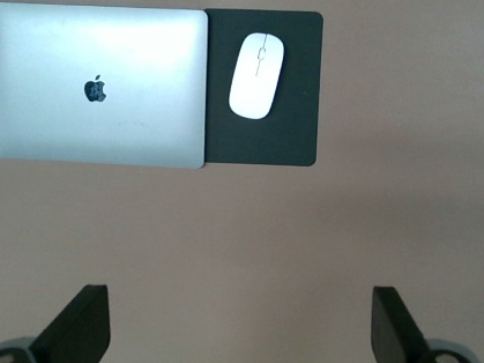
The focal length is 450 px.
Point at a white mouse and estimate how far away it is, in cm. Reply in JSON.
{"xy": [262, 51], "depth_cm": 59.3}
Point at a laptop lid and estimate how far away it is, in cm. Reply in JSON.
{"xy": [91, 83], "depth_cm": 60.3}
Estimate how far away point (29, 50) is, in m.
0.600
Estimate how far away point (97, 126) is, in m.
0.613
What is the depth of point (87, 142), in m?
0.618
